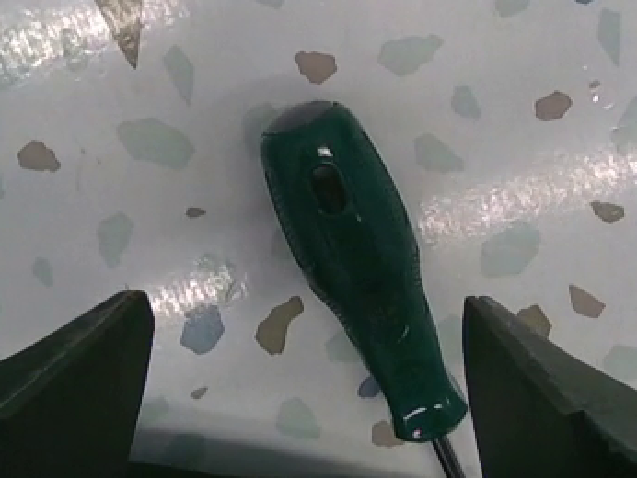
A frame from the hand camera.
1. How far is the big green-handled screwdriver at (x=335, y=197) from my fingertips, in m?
0.032
